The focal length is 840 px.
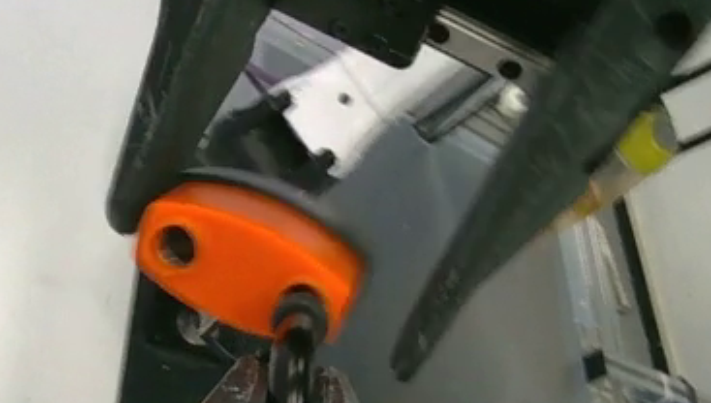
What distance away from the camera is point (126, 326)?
22.30 inches

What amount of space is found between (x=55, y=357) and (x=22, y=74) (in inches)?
8.91

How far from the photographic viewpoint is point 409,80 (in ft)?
1.741

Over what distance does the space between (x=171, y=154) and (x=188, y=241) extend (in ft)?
0.057

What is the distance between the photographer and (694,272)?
265.1 centimetres

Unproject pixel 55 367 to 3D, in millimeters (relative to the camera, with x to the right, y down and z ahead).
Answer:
(-190, 105, 515)

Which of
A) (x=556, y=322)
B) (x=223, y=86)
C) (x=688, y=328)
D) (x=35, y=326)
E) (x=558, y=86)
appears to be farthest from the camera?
(x=688, y=328)

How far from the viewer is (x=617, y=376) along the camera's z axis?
2.917ft

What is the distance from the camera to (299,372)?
0.442ft

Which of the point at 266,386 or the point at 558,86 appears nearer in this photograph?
the point at 266,386

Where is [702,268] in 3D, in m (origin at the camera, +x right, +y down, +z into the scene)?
(1.075, 0.212, 2.632)

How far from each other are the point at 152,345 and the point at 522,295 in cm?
45.5

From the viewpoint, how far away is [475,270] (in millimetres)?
160

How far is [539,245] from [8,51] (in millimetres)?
603

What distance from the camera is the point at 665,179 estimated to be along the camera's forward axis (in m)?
2.884

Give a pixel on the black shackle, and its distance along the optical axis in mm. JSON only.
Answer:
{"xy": [291, 361], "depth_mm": 138}

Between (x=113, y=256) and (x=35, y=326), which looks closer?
(x=35, y=326)

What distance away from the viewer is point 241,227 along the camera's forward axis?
0.511ft
